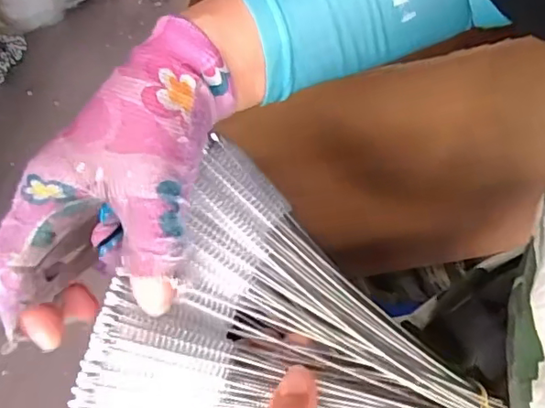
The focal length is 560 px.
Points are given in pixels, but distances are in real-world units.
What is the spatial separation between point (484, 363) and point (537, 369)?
10.0 cm

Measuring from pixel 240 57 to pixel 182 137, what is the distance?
0.06m

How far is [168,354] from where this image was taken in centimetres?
23.4

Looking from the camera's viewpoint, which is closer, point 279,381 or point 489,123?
point 279,381

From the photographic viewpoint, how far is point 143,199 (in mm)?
228

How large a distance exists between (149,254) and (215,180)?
0.195ft

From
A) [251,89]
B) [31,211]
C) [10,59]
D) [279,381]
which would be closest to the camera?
[31,211]

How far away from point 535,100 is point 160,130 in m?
0.57

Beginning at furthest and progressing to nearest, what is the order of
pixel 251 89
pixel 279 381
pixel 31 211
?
pixel 251 89 → pixel 279 381 → pixel 31 211

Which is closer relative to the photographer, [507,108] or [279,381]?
[279,381]

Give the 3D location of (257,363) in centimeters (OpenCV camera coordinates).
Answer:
(-0.7, 7.3, 25.8)

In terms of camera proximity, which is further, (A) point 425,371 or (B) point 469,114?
(B) point 469,114

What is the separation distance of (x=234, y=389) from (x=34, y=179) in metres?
0.12

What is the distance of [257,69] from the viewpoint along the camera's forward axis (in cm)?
27.8

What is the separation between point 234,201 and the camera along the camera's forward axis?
27.5 cm

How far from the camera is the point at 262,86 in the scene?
28.8 cm

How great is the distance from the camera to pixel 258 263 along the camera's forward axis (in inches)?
10.59

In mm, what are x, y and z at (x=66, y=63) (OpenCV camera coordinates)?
(-242, -165, 638)

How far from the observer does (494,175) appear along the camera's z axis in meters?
0.72

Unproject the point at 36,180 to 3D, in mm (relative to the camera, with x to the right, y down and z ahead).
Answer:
(-101, -10, 234)

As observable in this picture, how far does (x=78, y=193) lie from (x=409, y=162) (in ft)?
1.76

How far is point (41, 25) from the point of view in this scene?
0.70 meters

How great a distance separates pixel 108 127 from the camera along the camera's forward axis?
0.23 m
